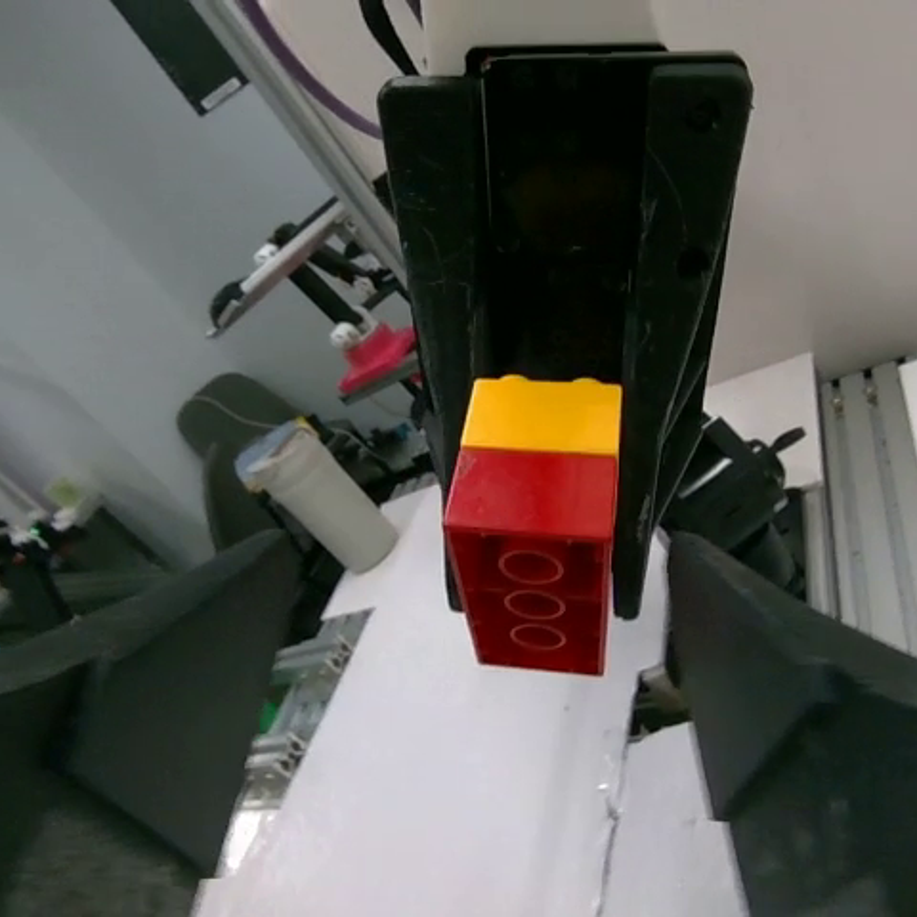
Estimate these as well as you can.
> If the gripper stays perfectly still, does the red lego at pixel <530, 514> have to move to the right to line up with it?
No
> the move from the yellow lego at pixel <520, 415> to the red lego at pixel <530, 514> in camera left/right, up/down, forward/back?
Right by 1 mm, down by 19 mm, back by 15 mm
